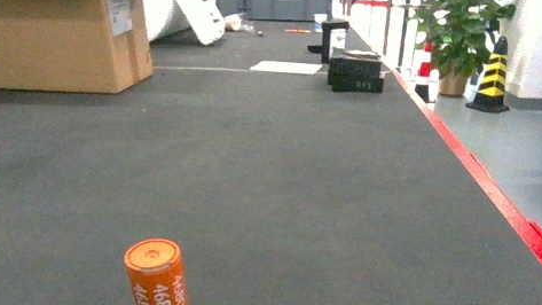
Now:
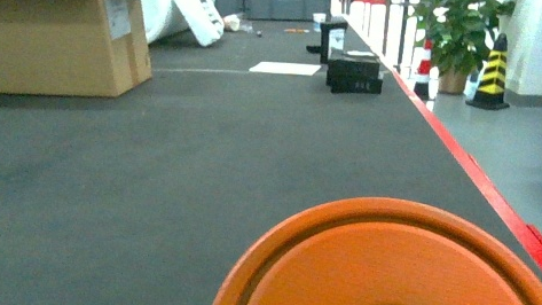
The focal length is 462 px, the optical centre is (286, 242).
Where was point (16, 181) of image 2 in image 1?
[16, 175]
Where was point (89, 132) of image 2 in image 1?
[90, 127]
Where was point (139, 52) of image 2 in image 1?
[140, 49]
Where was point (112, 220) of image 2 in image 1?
[112, 214]
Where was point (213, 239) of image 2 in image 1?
[214, 233]
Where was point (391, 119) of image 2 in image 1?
[392, 118]
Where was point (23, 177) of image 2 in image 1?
[23, 171]
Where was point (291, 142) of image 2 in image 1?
[292, 139]
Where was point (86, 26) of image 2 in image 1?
[87, 23]
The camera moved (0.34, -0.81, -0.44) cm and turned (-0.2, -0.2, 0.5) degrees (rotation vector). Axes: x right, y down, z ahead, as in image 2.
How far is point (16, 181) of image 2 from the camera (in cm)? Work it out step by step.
Match in image 1: (16, 175)
Lens distortion: small
With the camera's turn undone = (16, 175) rotated by (0.2, 0.2, -0.5) degrees = (17, 176)
Disparity in y = 176 - 181 = -5 px, too small to triangulate
Depth ~ 73.5 cm
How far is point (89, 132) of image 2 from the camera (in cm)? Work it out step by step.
Match in image 1: (90, 127)
Lens distortion: small
With the camera's turn undone = (90, 127) rotated by (0.2, 0.2, -0.5) degrees = (91, 127)
Disparity in y = 127 - 132 = -5 px, too small to triangulate
Depth ~ 94.9 cm
